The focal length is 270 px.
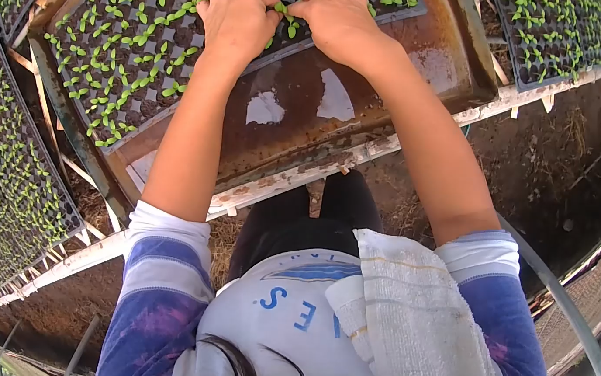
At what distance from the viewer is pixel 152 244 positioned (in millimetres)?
233

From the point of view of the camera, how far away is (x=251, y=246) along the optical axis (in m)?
0.511

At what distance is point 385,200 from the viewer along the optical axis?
1.382 m

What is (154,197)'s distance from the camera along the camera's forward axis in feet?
0.828

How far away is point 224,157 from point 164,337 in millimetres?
320

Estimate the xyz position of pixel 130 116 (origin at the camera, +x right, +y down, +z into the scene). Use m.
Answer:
(-0.278, -0.122, 0.369)

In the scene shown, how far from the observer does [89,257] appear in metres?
0.542

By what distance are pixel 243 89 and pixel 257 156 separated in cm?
11.3

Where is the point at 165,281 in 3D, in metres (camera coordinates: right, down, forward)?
(-0.120, 0.083, 0.209)

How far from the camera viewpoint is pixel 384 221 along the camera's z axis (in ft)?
4.854

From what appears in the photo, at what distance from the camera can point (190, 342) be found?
0.590 feet

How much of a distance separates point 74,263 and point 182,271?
66.1 cm

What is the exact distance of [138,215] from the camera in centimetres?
25.2

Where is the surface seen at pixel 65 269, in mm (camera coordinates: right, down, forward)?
(-739, 252, 573)

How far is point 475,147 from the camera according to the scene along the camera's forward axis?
1.360m
